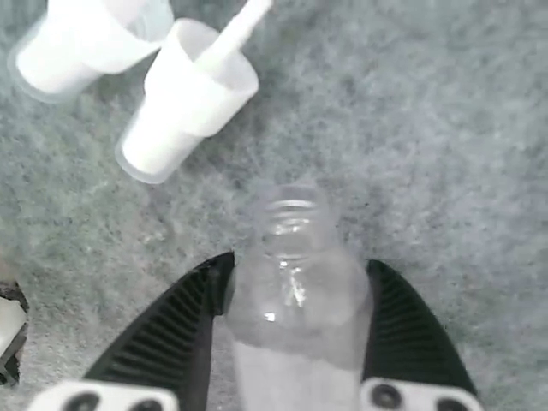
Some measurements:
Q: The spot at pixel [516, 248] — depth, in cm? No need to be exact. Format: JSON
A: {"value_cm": 11}
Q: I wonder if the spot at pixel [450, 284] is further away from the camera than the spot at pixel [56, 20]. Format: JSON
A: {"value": true}
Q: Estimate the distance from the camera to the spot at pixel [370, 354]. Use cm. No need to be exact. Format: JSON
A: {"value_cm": 9}
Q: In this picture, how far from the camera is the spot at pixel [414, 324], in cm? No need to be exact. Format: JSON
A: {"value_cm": 10}
